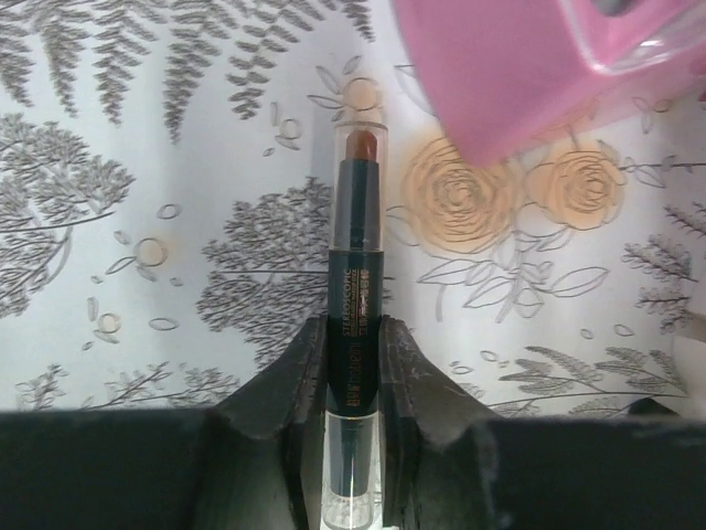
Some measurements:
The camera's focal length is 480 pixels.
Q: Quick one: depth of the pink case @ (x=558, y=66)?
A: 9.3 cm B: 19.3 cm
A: A
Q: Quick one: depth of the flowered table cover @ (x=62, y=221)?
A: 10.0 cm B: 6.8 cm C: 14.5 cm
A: C
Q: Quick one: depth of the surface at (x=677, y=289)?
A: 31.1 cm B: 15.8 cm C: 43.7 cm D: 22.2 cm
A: B
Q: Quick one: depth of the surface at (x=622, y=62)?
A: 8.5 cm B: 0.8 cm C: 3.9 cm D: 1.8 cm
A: A
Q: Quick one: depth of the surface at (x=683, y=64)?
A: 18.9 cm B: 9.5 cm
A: B
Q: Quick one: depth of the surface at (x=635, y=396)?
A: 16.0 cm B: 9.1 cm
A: A
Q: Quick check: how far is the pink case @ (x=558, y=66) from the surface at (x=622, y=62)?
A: 1.2 cm
